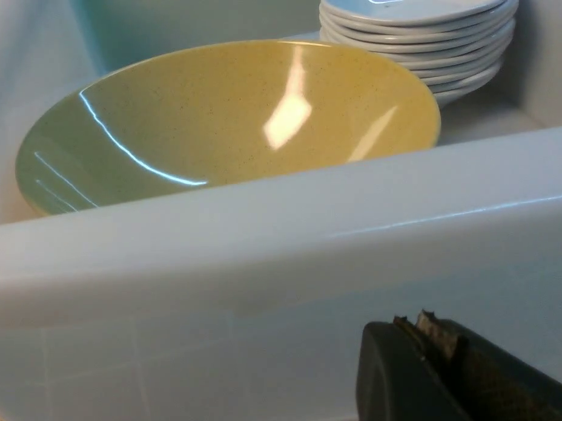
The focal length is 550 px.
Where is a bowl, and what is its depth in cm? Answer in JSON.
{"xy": [235, 112], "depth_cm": 37.8}
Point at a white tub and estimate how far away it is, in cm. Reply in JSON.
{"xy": [160, 315], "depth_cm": 13.5}
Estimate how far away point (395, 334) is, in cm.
10.7
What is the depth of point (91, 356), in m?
0.19
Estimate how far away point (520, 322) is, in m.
0.19
